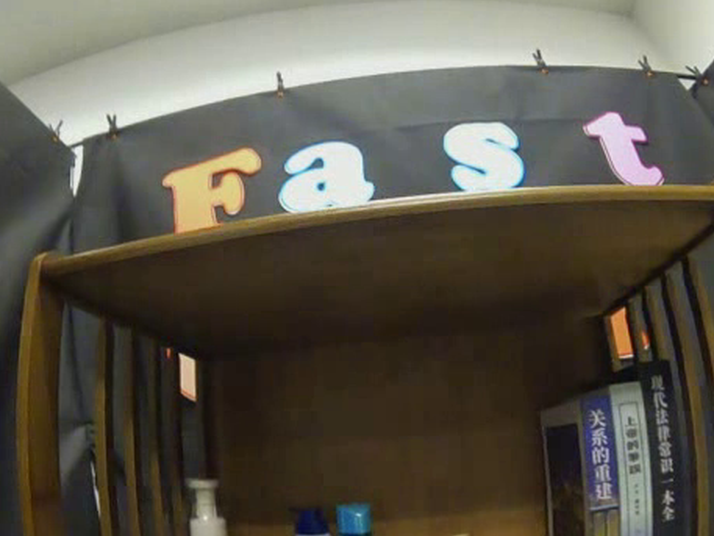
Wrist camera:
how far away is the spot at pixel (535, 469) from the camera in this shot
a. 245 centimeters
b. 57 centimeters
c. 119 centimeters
b
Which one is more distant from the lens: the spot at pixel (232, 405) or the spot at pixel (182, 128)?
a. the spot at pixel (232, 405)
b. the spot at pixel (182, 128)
b
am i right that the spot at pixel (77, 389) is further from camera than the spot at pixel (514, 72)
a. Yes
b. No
b
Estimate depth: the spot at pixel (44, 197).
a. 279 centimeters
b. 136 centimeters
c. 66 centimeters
b
